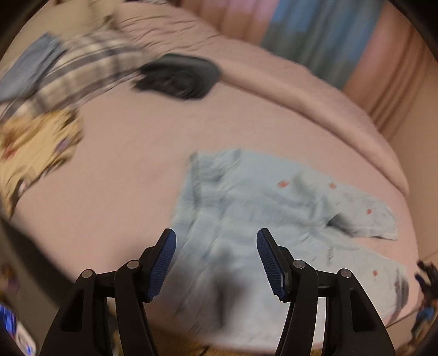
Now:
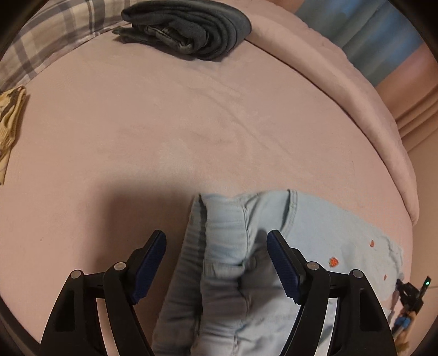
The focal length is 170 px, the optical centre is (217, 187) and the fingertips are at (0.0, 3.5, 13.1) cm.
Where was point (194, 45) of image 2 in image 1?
[187, 90]
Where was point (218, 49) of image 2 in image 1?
[201, 91]
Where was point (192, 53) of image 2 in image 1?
[185, 96]
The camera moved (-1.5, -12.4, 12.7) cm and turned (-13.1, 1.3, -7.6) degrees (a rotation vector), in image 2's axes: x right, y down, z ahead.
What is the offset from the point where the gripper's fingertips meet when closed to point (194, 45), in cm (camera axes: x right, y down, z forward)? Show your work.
Match in image 1: (187, 90)
Lens distortion: too large to triangulate
Estimated depth: about 17.4 cm
Right of the camera: about -3.1 cm
Down from the camera: about -19.9 cm
Offset = (right, down, depth) - fingertips = (-3.1, -19.9, 17.4) - (0.0, 3.5, 13.1) = (-3.1, -23.4, 4.3) cm
Would the fingertips close on that exact spot? no
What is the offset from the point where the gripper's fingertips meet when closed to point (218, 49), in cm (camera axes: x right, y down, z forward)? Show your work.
Match in image 1: (201, 91)
Lens distortion: too large to triangulate
Estimated depth: about 19.3 cm
Right of the camera: about 0.3 cm
Down from the camera: about -20.7 cm
Offset = (right, down, depth) - fingertips = (0.3, -20.7, 19.3) - (0.0, 3.5, 13.1) = (0.3, -24.2, 6.2) cm
Would the fingertips close on that exact spot? no
